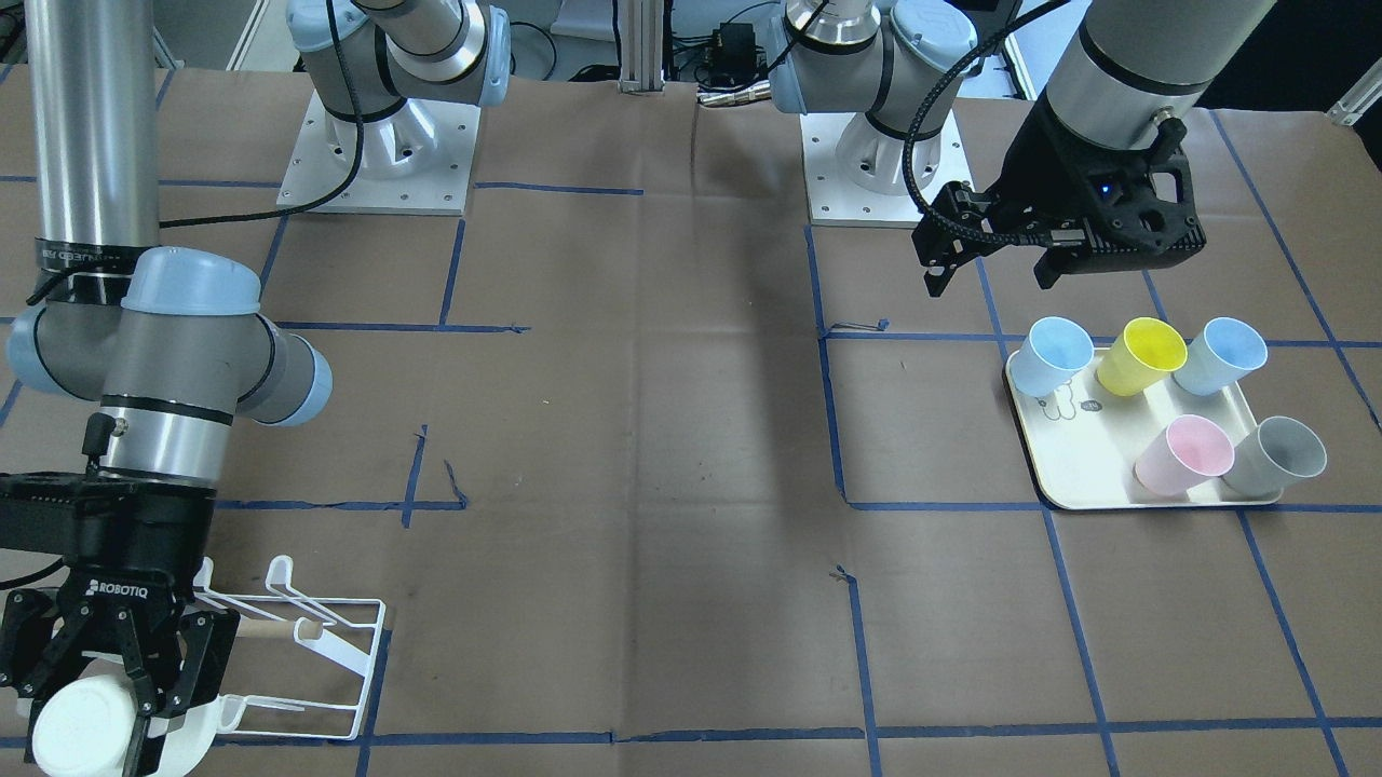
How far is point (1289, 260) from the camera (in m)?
1.09
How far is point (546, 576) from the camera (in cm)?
81.0
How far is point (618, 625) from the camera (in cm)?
78.7
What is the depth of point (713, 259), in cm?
104.1
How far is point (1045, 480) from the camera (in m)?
0.89
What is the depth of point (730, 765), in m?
0.72
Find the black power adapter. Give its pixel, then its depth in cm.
(733, 42), 223.5 cm
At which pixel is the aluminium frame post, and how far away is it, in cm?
(640, 22), 109.0 cm
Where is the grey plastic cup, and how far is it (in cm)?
(1277, 453), 87.9 cm
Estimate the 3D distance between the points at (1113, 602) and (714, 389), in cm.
50.9
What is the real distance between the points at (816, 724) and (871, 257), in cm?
61.7
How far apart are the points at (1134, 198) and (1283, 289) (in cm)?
87.0
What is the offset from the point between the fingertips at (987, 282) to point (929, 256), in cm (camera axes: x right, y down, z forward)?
-6.5, -0.9, -6.2
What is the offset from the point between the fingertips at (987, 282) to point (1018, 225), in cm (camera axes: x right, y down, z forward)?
-1.3, -2.6, -8.6
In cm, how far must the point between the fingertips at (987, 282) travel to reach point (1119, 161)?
17.2
